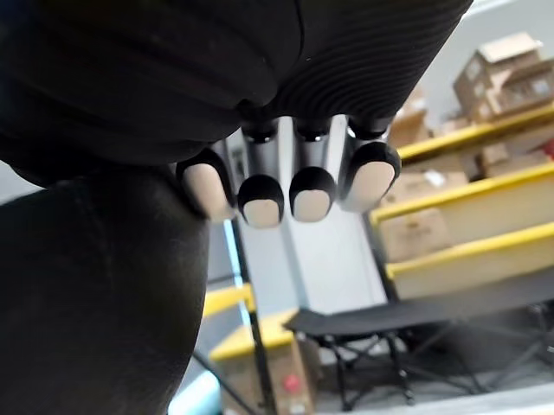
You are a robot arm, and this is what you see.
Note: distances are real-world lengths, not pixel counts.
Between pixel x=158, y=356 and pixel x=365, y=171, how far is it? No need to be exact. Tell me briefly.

Around 0.09 m.

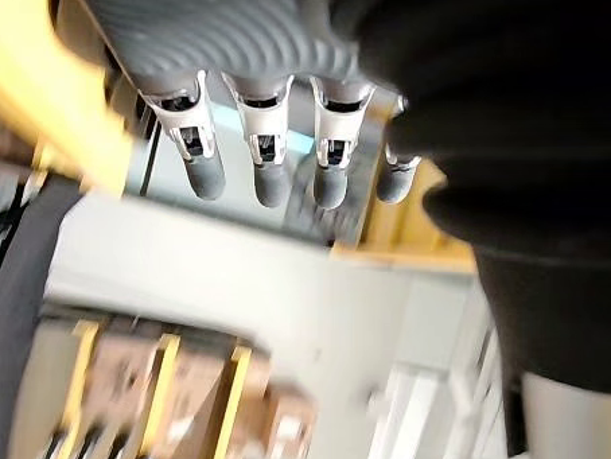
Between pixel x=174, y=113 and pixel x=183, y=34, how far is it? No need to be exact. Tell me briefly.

Around 0.04 m.

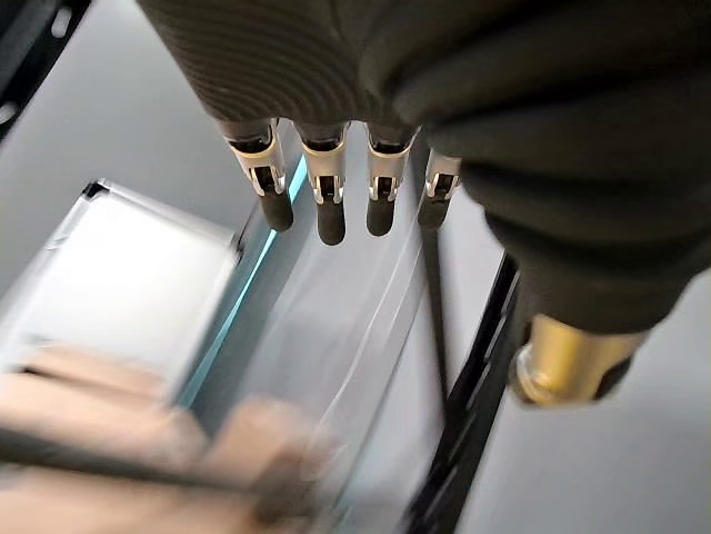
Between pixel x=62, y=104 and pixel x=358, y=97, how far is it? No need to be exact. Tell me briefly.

Around 1.22 m.

